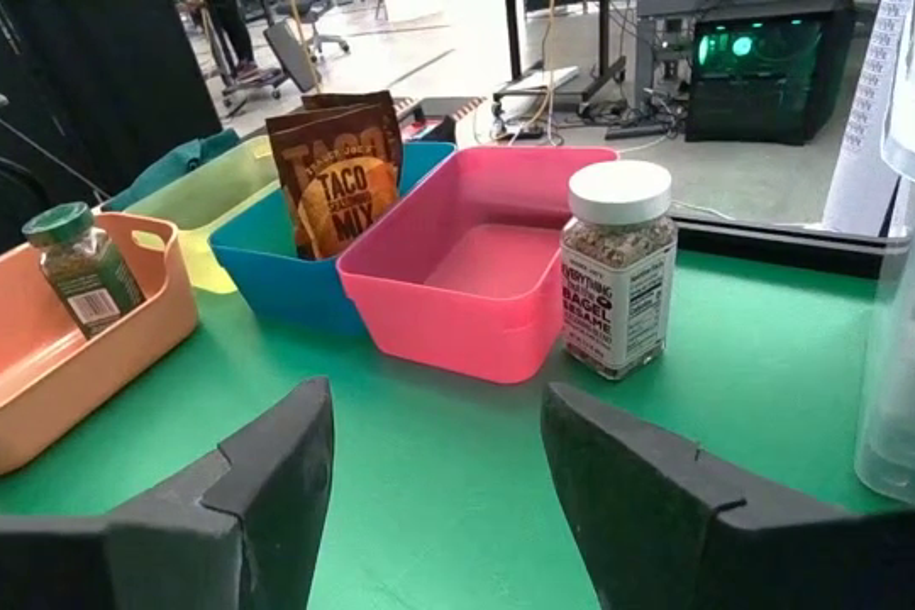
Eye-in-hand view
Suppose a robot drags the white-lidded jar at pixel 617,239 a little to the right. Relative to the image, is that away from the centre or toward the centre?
away from the centre
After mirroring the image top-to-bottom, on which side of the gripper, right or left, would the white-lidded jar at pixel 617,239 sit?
right
